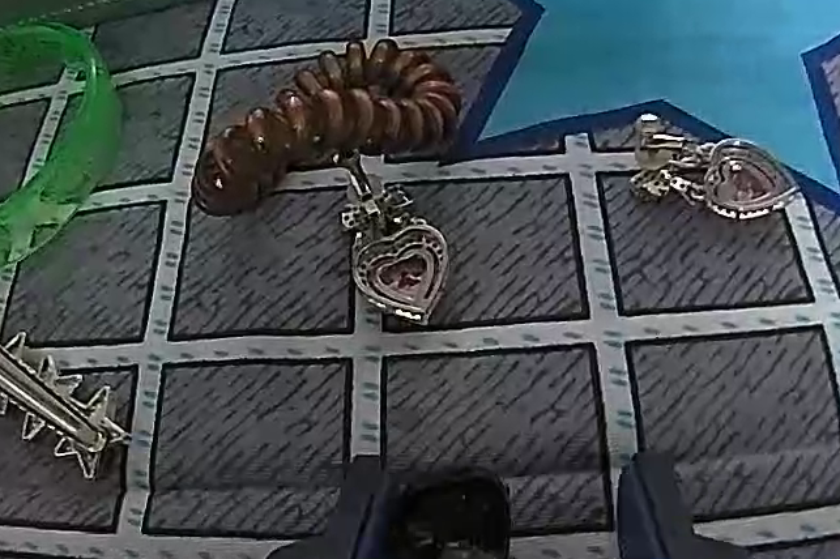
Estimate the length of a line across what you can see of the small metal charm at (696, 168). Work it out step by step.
Real size ~ 3.4 cm
Endpoints: (636, 153), (794, 192)
Apparent size = sqrt((794 - 636)**2 + (192 - 153)**2) = 163 px
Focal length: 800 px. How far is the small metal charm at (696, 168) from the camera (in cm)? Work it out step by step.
Distance from the camera = focal length * real size / apparent size = 800 * 3.4 / 163 = 16.7 cm
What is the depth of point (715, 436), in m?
0.132
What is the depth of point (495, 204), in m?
0.159
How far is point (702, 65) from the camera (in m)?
0.177
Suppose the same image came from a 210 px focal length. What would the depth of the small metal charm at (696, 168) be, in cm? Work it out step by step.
Distance from the camera = focal length * real size / apparent size = 210 * 3.4 / 163 = 4.4 cm
